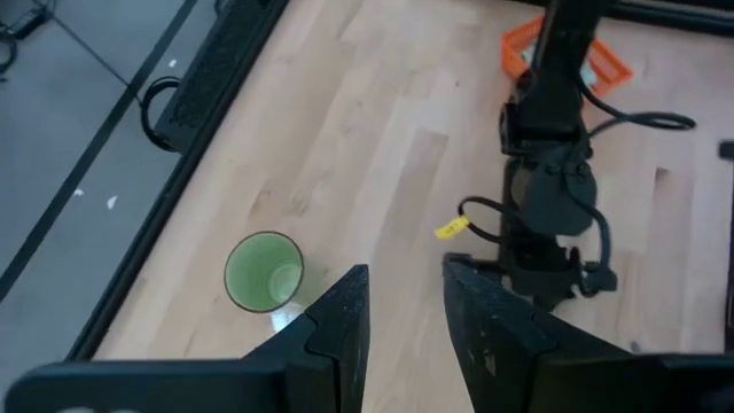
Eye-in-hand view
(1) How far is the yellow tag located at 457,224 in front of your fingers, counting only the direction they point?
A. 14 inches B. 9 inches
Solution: A. 14 inches
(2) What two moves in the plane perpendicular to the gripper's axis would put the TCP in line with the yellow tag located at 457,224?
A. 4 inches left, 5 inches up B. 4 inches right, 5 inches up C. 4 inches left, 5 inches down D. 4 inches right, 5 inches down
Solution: D. 4 inches right, 5 inches down
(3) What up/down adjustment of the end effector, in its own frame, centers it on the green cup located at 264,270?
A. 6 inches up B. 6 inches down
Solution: B. 6 inches down
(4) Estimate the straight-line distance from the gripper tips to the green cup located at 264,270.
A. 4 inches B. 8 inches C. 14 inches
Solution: C. 14 inches
